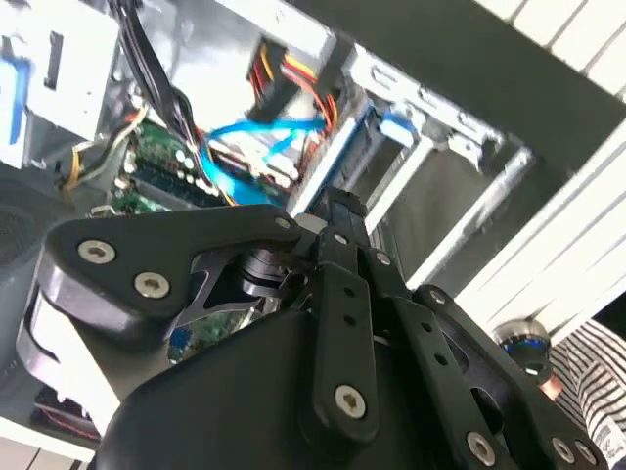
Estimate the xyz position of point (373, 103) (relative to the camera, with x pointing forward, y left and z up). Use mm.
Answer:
(196, -31, 66)

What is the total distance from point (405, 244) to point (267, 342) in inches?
10.10

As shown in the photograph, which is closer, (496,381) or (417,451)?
(417,451)

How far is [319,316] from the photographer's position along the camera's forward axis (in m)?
0.08

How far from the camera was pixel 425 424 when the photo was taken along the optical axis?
73 millimetres

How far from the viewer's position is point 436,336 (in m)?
0.09

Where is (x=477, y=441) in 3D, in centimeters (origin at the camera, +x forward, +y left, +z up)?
(6.7, -2.9, -3.6)

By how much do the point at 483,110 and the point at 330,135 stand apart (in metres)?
0.10

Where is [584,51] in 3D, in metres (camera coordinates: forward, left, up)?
(0.313, -0.223, 0.148)

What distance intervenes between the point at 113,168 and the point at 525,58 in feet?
1.16

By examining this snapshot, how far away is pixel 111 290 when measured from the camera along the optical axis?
0.07m

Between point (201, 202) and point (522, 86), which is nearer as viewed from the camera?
point (522, 86)

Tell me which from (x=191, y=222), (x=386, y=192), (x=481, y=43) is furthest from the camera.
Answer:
(x=386, y=192)

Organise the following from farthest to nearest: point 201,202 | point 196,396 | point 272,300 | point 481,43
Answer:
point 201,202, point 481,43, point 272,300, point 196,396

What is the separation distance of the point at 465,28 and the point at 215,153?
0.684ft

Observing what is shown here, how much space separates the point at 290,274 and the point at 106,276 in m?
0.05

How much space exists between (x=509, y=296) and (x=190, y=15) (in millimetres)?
419

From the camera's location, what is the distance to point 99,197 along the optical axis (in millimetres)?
383

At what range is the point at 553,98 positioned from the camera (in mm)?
166

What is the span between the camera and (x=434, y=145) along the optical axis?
0.651ft

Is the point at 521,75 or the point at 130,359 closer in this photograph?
the point at 130,359

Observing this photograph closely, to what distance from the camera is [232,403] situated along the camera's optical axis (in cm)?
6.2

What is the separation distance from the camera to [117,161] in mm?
367
